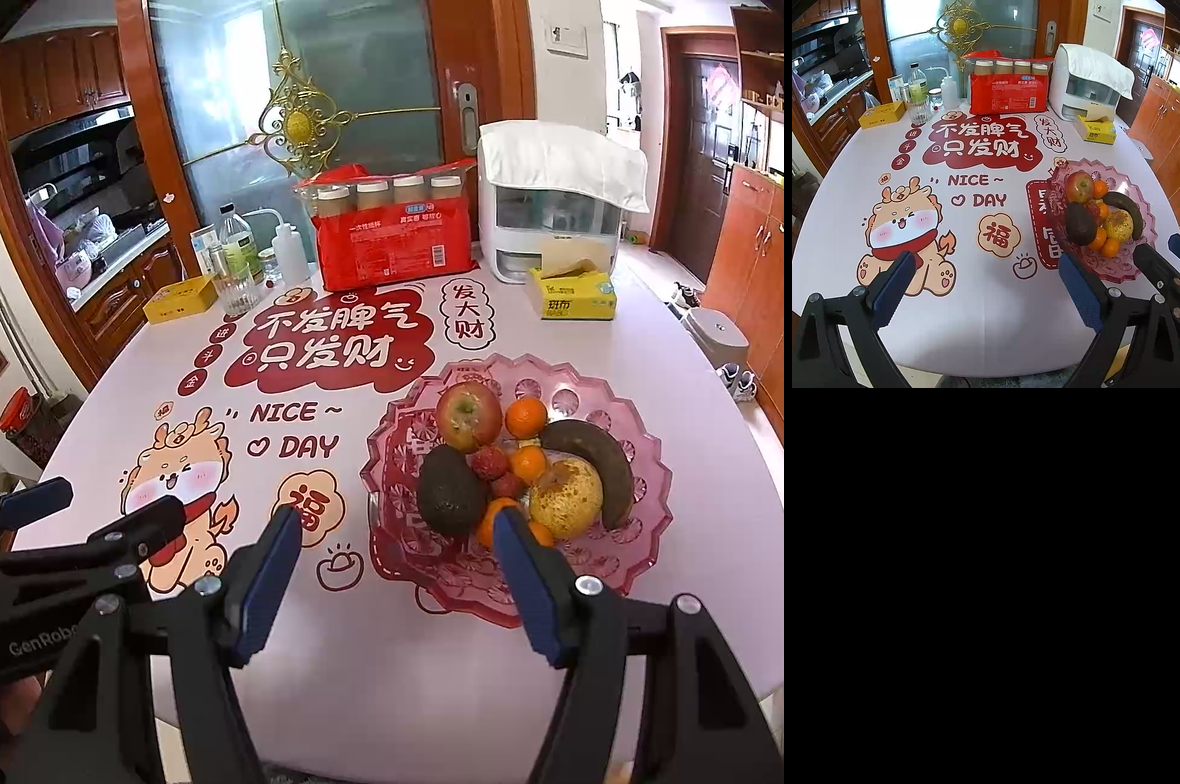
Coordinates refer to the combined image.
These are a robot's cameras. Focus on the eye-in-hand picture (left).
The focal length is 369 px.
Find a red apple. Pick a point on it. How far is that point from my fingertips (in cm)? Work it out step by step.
Where the fingertips would meet: at (399, 517), depth ~ 12.9 cm
Red apple: at (468, 412), depth ~ 32.4 cm
Ahead = object depth - fingertip depth = 32.4 - 12.9 = 19.5 cm
Right of the fingertips ~ 6.3 cm
Down from the fingertips ~ -3.9 cm
Straight-line distance = sqrt(ahead**2 + right**2 + down**2) = sqrt(19.5**2 + 6.3**2 + (-3.9)**2) = 20.9 cm
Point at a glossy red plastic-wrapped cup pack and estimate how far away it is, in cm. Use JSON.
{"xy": [396, 246], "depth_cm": 60.3}
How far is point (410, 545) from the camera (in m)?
0.271
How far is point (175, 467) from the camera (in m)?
0.414
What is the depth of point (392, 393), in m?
0.461
